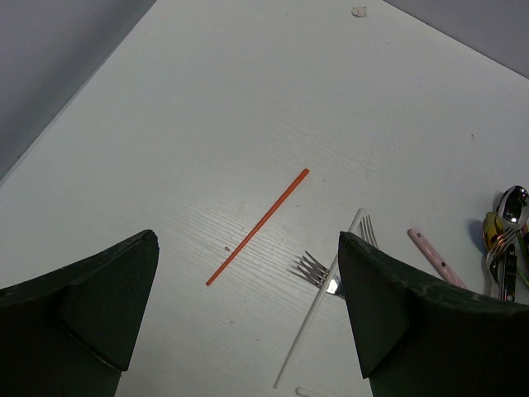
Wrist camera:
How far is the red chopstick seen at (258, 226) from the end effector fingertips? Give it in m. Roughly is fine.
0.24

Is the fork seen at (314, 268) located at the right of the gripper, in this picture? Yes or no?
yes

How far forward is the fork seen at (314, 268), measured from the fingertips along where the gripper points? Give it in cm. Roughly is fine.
10

